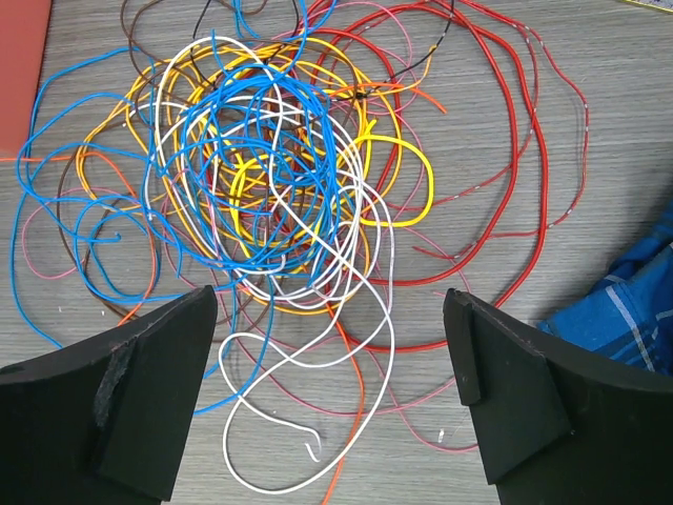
lateral correction for the blue checked cloth @ (623, 321) ... Right
the blue checked cloth @ (623, 321) depth value ... 0.226 metres
